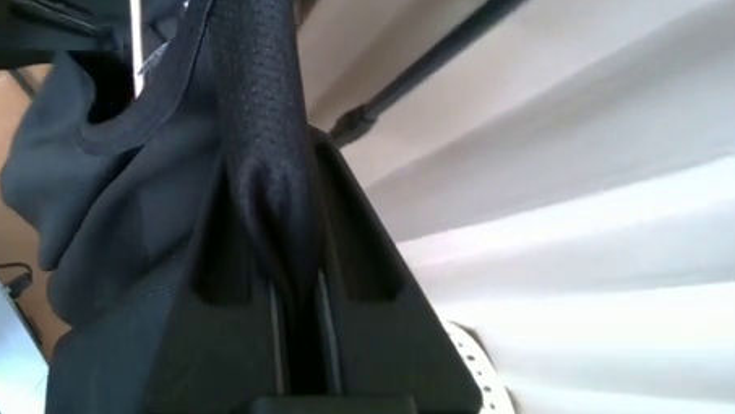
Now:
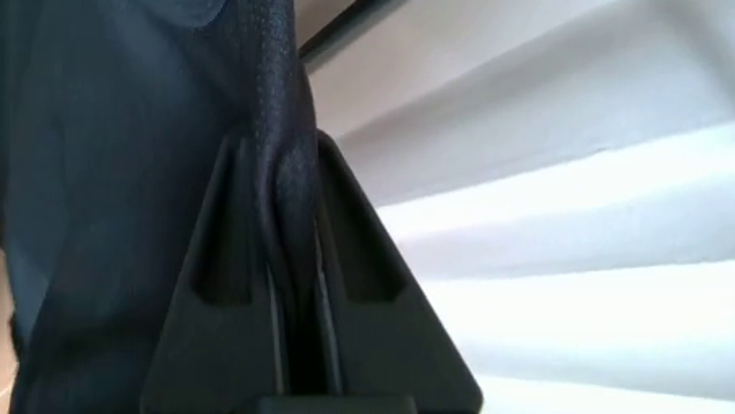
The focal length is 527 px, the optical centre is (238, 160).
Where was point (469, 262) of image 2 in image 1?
[583, 273]
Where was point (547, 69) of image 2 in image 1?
[649, 74]
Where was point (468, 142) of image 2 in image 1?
[568, 152]
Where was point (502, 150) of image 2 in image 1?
[607, 159]
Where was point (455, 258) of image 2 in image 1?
[566, 271]
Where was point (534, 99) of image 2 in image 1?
[638, 106]
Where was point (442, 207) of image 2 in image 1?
[546, 219]
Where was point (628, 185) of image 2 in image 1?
out of view
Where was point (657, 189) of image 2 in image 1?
out of view
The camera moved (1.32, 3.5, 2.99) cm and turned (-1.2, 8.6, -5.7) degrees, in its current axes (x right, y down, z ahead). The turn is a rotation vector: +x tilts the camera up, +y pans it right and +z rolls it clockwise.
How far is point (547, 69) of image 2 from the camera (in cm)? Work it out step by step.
Same point in image 1: (649, 74)
Lens distortion: small
Without the rotation = (649, 74) rotated by (1.2, -8.6, 5.7) degrees = (541, 105)
Parallax in y = 105 - 69 = 36 px
Pixels from centre = 105 - 160 = -55 px
Depth = (focal length * move down - pixels from centre * move ahead) / parallax = (527 * 3.5 - (-55) * 2.99) / 36 = (1844.5 - (-164.45)) / 36 = 2008.95 / 36 = 55.8 cm
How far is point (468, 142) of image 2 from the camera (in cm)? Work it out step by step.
Same point in image 1: (568, 152)
Lens distortion: small
Without the rotation = (568, 152) rotated by (1.2, -8.6, 5.7) degrees = (467, 169)
Parallax in y = 169 - 142 = 27 px
Pixels from centre = 169 - 160 = 9 px
Depth = (focal length * move down - pixels from centre * move ahead) / parallax = (527 * 3.5 - 9 * 2.99) / 27 = (1844.5 - 26.91) / 27 = 1817.59 / 27 = 67.3 cm
